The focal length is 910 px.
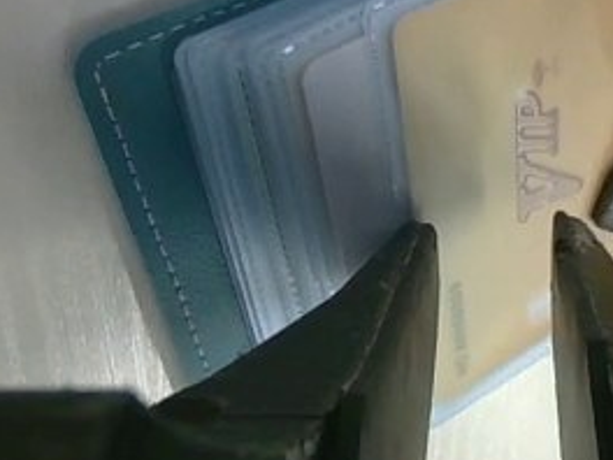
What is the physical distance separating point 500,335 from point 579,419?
0.261 feet

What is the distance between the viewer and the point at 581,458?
99mm

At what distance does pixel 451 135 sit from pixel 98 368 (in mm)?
66

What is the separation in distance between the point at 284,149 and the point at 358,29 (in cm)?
2.1

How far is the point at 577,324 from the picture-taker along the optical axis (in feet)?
0.334

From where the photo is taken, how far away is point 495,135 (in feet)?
0.499

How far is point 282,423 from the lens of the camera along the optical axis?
2.78 inches

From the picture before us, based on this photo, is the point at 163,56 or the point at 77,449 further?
the point at 163,56

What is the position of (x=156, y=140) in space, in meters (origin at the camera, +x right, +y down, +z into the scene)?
(-0.020, -0.013, 0.132)

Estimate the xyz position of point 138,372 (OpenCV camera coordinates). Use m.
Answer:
(-0.026, 0.022, 0.156)

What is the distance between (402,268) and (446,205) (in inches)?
1.51

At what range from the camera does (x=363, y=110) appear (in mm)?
137

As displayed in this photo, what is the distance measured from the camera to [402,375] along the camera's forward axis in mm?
110

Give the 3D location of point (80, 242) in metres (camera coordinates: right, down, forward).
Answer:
(-0.031, 0.001, 0.138)

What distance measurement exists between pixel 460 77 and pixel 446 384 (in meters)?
0.066

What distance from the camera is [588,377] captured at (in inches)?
3.57

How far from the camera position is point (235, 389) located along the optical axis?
0.276 ft

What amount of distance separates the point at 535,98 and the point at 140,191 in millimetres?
66

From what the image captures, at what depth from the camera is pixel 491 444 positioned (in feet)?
0.755
